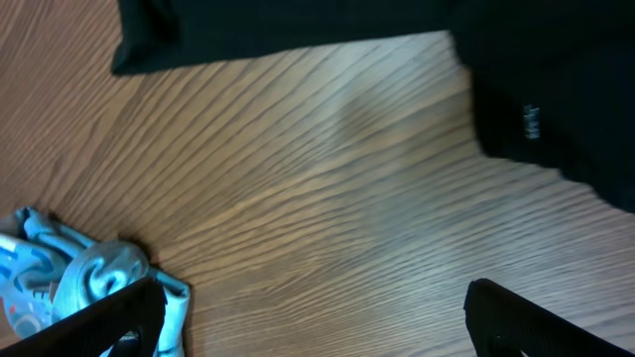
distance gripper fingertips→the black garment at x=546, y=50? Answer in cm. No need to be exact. 13 cm
